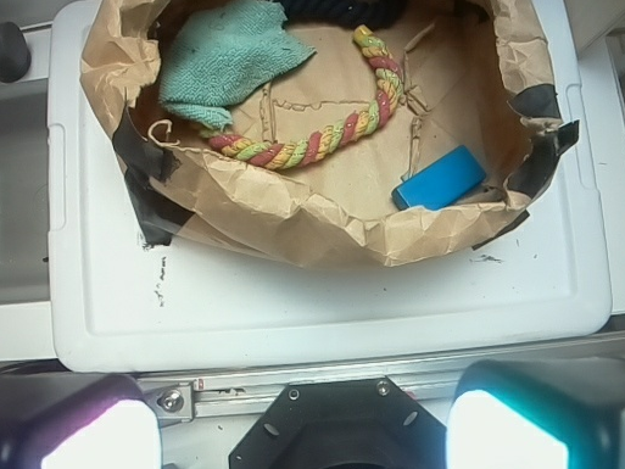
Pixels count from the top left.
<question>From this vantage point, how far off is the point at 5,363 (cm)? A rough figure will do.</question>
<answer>28cm.</answer>
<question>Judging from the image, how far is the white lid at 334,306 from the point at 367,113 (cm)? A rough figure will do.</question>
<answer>14cm.</answer>
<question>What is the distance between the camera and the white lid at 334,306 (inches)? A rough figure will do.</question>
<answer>11in.</answer>
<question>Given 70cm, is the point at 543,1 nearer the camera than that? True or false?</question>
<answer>True.</answer>
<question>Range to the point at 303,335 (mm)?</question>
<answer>283mm.</answer>
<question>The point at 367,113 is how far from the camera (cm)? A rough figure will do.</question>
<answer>31cm.</answer>
